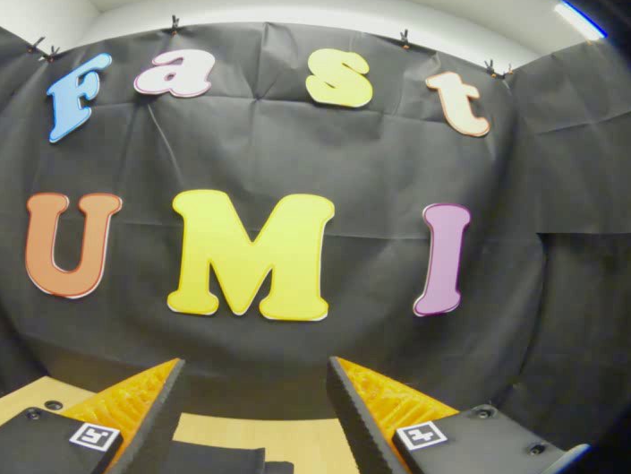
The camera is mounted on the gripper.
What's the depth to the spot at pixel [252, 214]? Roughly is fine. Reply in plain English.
The depth of the spot at pixel [252, 214] is 58 cm.
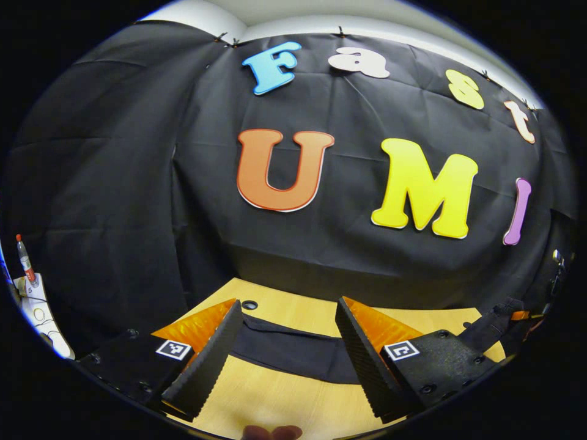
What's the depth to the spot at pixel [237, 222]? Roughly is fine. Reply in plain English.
The depth of the spot at pixel [237, 222] is 62 cm.
